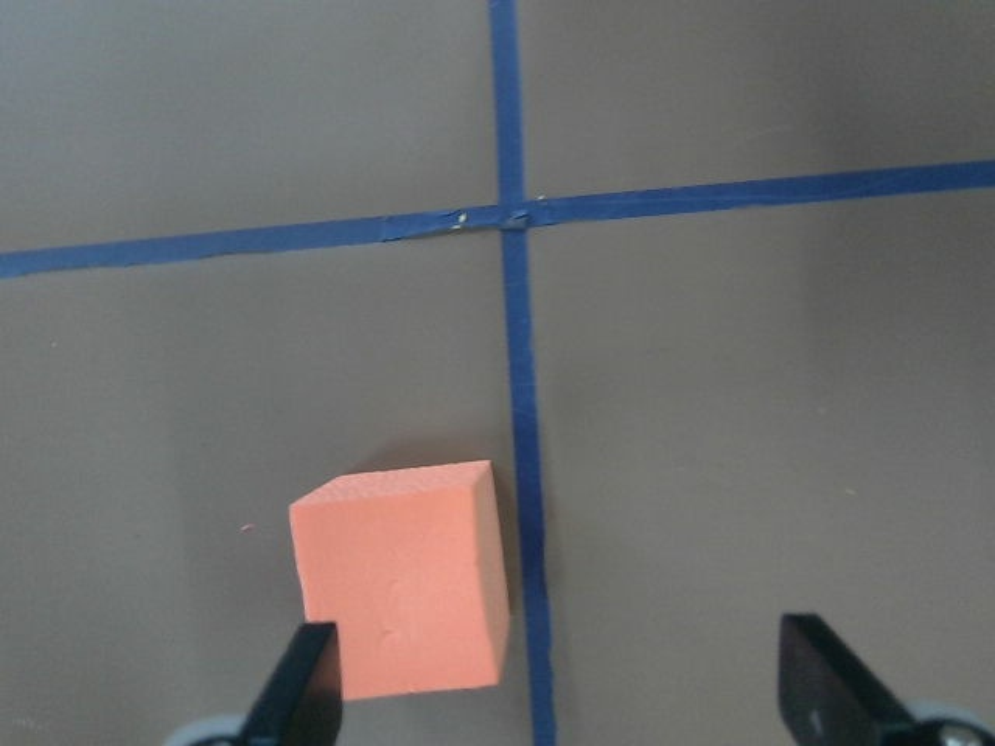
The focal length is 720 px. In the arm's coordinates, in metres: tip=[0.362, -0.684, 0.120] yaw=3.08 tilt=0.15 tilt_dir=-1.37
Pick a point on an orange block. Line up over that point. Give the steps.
Orange block: at (395, 547)
Where the gripper would land: (547, 538)
Offset right in the picture ~ -0.047 m
Offset up in the picture ~ 0.009 m
Picture right, in the arm's axes = (cos(yaw), sin(yaw)) = (cos(3.08), sin(3.08)) = (-0.998, 0.062)
Picture up, in the arm's axes = (-sin(yaw), cos(yaw)) = (-0.062, -0.998)
Move = offset right * picture right + offset up * picture up = -0.047 * (-0.998, 0.062) + 0.009 * (-0.062, -0.998) = (0.046, -0.012) m
New position = tip + move = (0.362, -0.684) + (0.046, -0.012) = (0.408, -0.696) m
Distance to move = sqrt(0.046**2 + (-0.012)**2) = 0.048 m
Lined up to begin with (within 0.02 m)? 0.048 >= 0.02, so no
